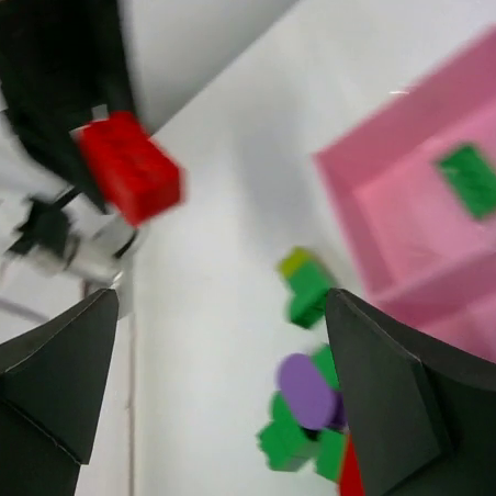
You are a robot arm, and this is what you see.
Input: Which direction should a lid resting on the red lego near <138, 178> be shifted in the image to cover the green brick near <480, 188> instead, right or left?
(A) right
(B) left
Output: (A) right
Input: Cropping steadily from the right border, which object starts losing pixels first: the red lego near <138, 178> or the green brick near <480, 188>?
(A) the green brick
(B) the red lego
Output: (A) the green brick
